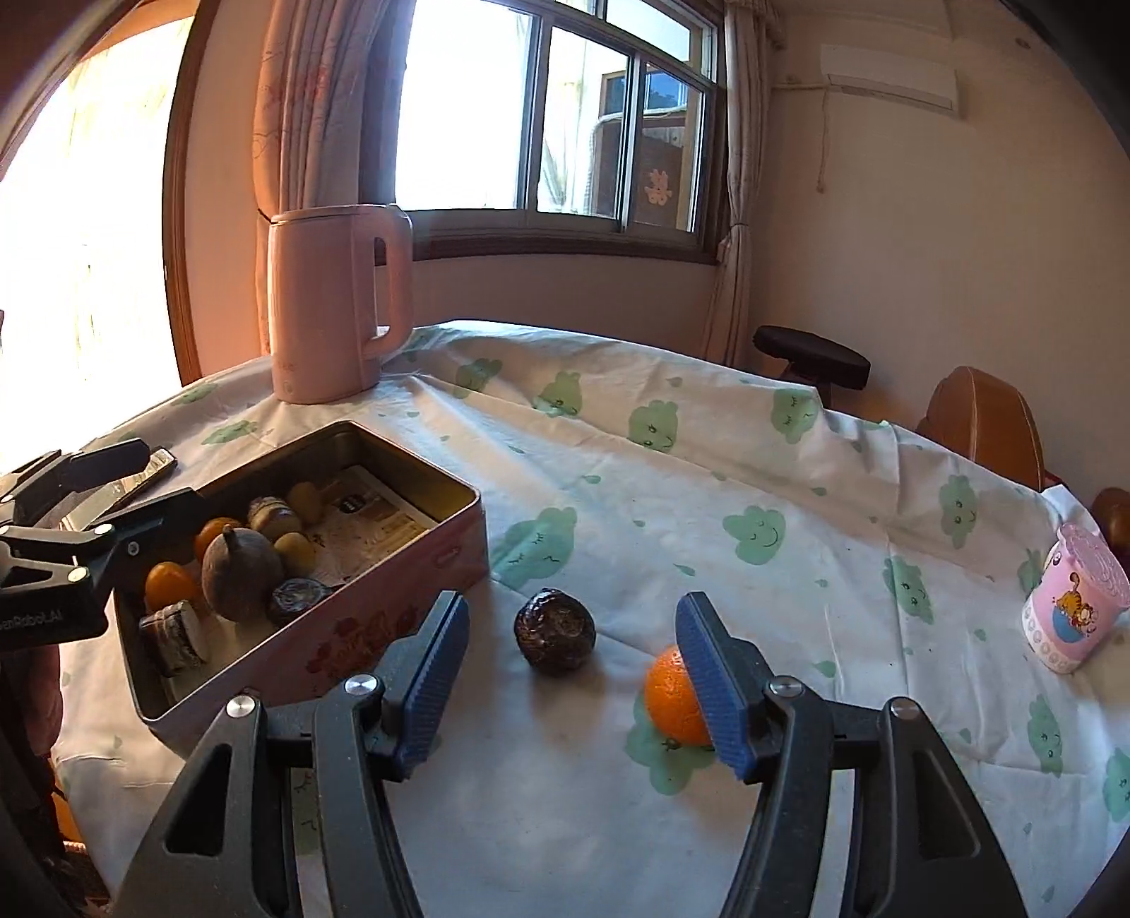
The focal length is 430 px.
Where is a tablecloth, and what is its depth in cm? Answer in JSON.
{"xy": [635, 494], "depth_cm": 30.4}
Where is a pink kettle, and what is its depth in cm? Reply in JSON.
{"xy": [331, 303], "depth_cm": 36.8}
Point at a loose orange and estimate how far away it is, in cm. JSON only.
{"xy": [671, 695], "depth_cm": 14.7}
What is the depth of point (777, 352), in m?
1.763
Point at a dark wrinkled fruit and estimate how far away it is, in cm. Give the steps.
Location: (555, 630)
Edge pixels: (530, 598), (580, 668)
Apparent span = sqrt((580 - 530)^2 + (668 - 598)^2) = 86 px
True span: about 3.8 cm
Distance from the camera = focal length * true span / apparent span = 430 * 3.8 / 86 = 19.0 cm
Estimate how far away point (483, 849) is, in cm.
11.1
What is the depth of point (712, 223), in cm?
188.6
